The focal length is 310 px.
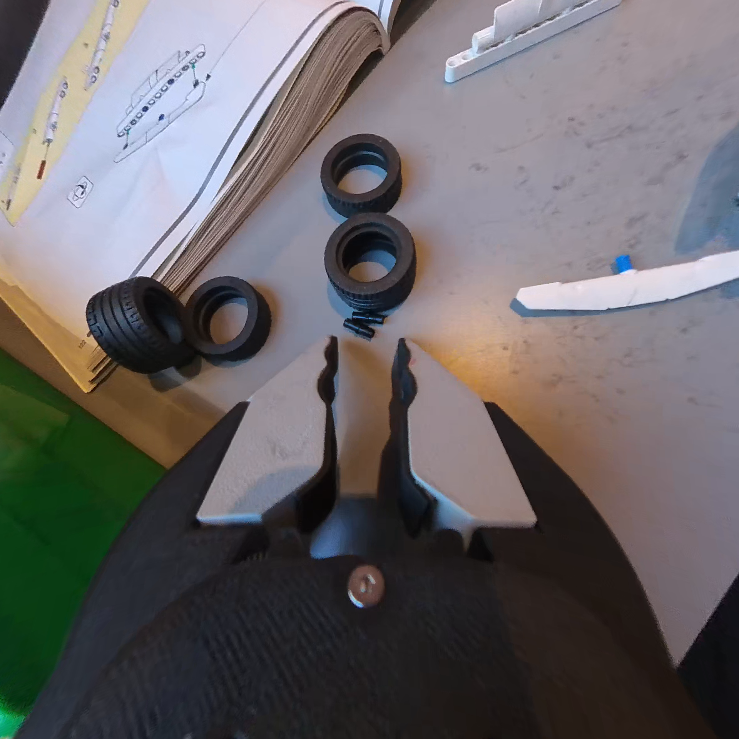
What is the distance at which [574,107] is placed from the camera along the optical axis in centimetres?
16.6

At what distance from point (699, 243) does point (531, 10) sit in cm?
14.6

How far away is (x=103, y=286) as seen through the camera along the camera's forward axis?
165 millimetres

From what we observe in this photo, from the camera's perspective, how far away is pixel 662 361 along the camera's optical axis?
138mm

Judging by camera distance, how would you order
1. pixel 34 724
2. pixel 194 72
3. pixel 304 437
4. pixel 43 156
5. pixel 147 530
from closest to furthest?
pixel 34 724
pixel 147 530
pixel 304 437
pixel 194 72
pixel 43 156

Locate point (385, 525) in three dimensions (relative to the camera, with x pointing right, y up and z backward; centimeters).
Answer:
(0.7, -7.1, -14.2)

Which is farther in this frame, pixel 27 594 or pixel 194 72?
pixel 194 72

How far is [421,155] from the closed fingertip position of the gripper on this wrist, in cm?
11.1

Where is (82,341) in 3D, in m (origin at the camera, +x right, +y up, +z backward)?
(-0.153, 0.015, -0.165)

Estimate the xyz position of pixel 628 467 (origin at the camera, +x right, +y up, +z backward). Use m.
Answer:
(0.110, -0.042, -0.132)

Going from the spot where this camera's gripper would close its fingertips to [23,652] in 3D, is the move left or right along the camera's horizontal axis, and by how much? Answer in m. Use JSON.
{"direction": "left", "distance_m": 0.062}

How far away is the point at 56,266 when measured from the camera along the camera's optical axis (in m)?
0.17

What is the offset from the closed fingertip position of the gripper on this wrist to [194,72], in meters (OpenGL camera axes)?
(-0.092, 0.142, -0.012)

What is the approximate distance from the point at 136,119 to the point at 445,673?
10.34 inches

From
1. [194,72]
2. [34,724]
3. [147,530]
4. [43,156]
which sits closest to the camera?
[34,724]

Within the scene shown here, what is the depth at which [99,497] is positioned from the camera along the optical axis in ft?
0.36

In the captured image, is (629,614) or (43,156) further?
(43,156)

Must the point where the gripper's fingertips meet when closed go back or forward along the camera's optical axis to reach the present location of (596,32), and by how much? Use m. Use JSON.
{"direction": "forward", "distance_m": 0.020}

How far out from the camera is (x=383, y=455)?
0.485 feet

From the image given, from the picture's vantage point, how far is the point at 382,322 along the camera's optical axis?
15.7 cm

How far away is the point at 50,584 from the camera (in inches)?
2.76

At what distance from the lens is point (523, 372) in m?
0.15

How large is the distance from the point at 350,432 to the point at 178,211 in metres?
0.15

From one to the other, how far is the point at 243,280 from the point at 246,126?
0.252 ft

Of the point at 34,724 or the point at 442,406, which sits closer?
the point at 34,724

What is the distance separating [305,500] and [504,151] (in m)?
0.20

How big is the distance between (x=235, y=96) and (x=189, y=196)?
5.5 cm
